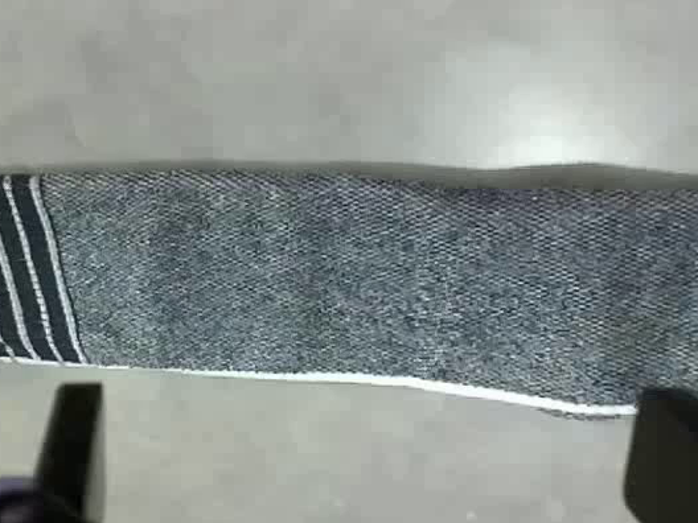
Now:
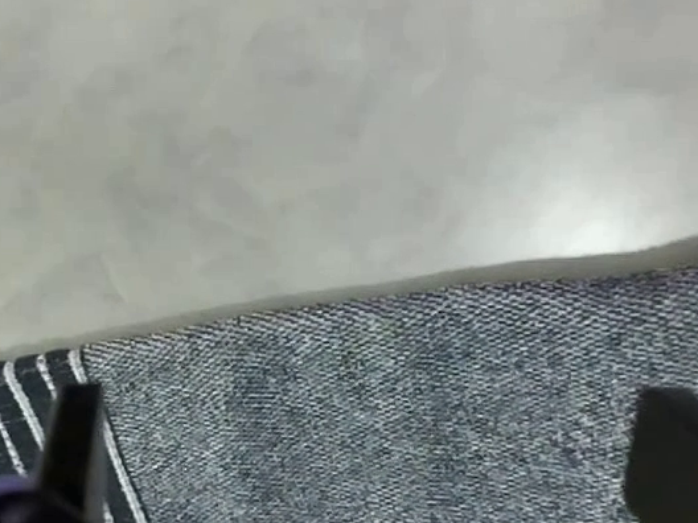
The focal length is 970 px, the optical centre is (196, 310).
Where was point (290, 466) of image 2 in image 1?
[194, 298]
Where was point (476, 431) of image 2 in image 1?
[342, 292]
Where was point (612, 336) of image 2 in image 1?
[452, 233]
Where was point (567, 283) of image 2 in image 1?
[427, 186]
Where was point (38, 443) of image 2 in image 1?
out of view
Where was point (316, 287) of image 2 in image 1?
[235, 156]
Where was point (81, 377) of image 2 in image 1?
[37, 200]
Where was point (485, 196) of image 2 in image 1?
[377, 105]
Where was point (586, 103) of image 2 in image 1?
[465, 44]
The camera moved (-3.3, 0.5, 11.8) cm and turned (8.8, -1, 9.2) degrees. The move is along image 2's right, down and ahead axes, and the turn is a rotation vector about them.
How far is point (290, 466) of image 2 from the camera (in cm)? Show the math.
Match in image 1: (194, 298)
Lens distortion: small
With the camera's turn undone = (194, 298) rotated by (-8.8, 1, -9.2) degrees = (221, 446)
Parallax in x = 221 - 290 = -69 px
Pixels from centre = 221 - 196 = 25 px
Depth = (focal length * move right - pixels from centre * move ahead) / parallax = (970 * (-3.3) - 25 * 11.8) / (-69) = (-3201 - 295) / (-69) = -3496 / (-69) = 50.7 cm
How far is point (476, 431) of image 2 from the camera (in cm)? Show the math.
Match in image 1: (342, 292)
Lens distortion: small
With the camera's turn undone = (342, 292) rotated by (-8.8, 1, -9.2) degrees = (368, 416)
Parallax in x = 368 - 476 = -108 px
Pixels from centre = 368 - 196 = 172 px
Depth = (focal length * move right - pixels from centre * move ahead) / parallax = (970 * (-3.3) - 172 * 11.8) / (-108) = (-3201 - 2029.6) / (-108) = -5230.6 / (-108) = 48.4 cm
